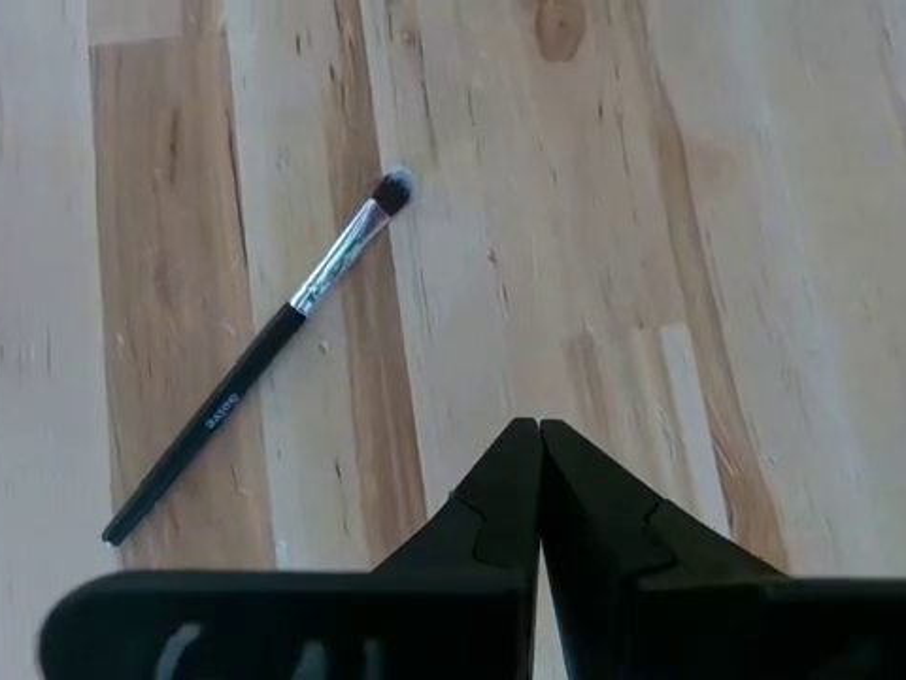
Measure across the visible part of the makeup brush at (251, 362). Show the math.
Actual size ≈ 13.9 cm
Edge pixels: (105, 538), (411, 172)
Apparent size = √((411 - 105)² + (538 - 172)²) = 477 px
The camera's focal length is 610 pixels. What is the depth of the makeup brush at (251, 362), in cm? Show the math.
Depth = focal length × actual size / apparent size = 610 × 13.9 / 477 = 17.8 cm
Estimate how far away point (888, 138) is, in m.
0.207
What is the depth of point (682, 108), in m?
0.205
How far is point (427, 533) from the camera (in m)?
0.065
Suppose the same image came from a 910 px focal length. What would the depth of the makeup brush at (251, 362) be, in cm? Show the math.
Depth = focal length × actual size / apparent size = 910 × 13.9 / 477 = 26.5 cm
